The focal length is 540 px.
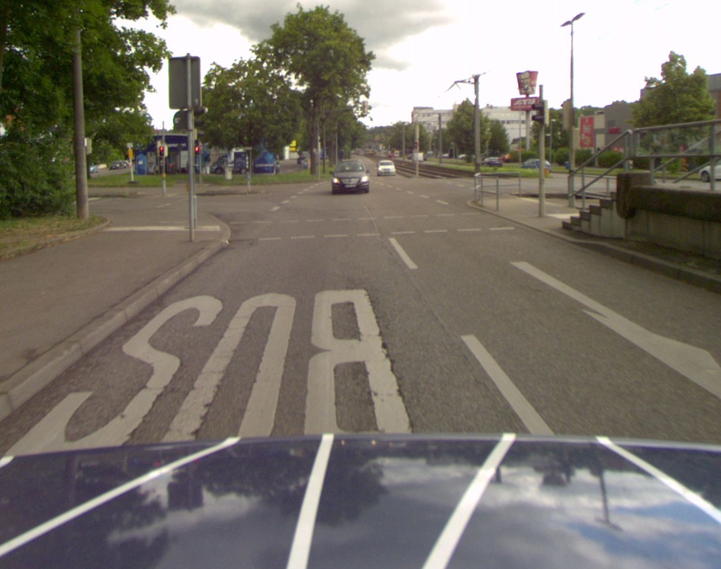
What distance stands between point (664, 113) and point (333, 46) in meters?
25.9

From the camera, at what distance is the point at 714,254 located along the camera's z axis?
6.80 metres

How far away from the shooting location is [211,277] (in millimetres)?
8302

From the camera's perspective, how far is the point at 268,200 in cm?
2333

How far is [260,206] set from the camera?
66.9 feet

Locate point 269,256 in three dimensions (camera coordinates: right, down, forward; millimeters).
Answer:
(-1688, -520, 9863)

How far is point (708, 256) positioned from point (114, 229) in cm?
1221

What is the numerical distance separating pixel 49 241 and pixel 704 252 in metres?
11.2

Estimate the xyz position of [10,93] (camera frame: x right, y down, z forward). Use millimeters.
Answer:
(-8714, -4643, 12135)

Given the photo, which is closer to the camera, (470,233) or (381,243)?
(381,243)

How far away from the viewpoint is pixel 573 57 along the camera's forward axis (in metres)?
14.1

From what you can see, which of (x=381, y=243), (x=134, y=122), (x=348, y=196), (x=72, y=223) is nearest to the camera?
(x=381, y=243)

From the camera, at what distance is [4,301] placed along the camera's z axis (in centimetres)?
624

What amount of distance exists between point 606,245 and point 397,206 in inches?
371

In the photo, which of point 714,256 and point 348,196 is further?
point 348,196

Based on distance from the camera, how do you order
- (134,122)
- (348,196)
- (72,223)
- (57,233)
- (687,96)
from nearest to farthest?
(57,233)
(72,223)
(348,196)
(687,96)
(134,122)

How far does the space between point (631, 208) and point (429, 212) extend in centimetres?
816

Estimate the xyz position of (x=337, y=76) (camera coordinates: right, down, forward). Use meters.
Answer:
(-1.75, -16.37, 40.10)

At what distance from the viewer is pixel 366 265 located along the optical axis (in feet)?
28.5

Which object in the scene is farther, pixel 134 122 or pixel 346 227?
pixel 134 122

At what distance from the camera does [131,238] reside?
1156 cm

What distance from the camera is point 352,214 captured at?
1624 cm

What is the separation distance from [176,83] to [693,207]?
8.56 metres
